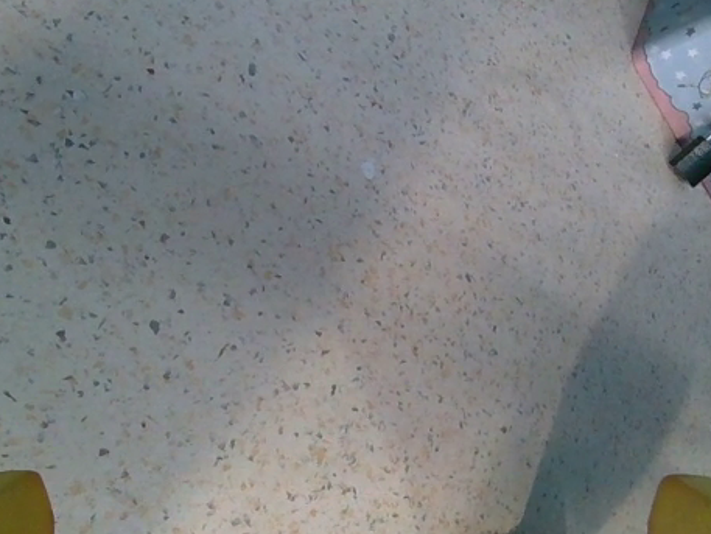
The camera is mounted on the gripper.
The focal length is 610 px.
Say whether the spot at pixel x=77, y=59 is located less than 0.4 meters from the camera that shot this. Yes.
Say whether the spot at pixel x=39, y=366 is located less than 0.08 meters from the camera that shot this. No.
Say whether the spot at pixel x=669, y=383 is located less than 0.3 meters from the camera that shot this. No.
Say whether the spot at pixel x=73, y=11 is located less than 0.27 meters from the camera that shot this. Yes.
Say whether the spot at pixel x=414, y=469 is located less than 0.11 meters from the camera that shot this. No.
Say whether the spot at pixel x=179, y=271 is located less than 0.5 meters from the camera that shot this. Yes.
